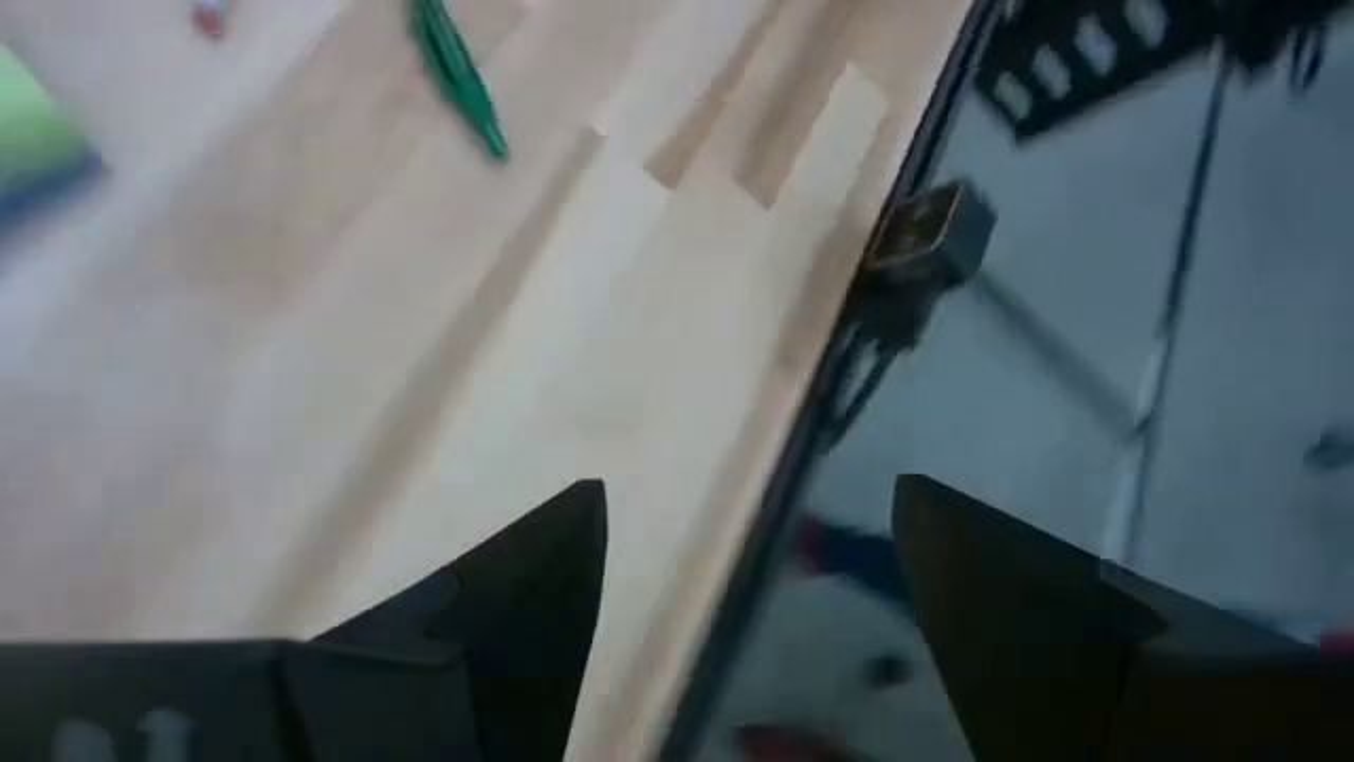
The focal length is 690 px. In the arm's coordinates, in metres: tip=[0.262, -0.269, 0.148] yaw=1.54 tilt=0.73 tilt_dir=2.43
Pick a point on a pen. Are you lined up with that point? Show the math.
Pen: at (458, 77)
Where the gripper would land if lowered straight down: (499, 517)
Gap right in the picture ~ -0.027 m
Gap up in the picture ~ 0.160 m
Picture right, in the arm's axes = (cos(yaw), sin(yaw)) = (cos(1.54), sin(1.54)) = (0.031, 1.000)
Picture up, in the arm's axes = (-sin(yaw), cos(yaw)) = (-1.000, 0.031)
Move = gap right * picture right + gap up * picture up = -0.027 * (0.031, 1.000) + 0.160 * (-1.000, 0.031) = (-0.161, -0.022) m
Target = tip + move = (0.262, -0.269) + (-0.161, -0.022) = (0.101, -0.291) m
Length of the move = sqrt((-0.161)**2 + (-0.022)**2) = 0.162 m
Lined up (within 0.02 m)? 0.162 >= 0.02, so no
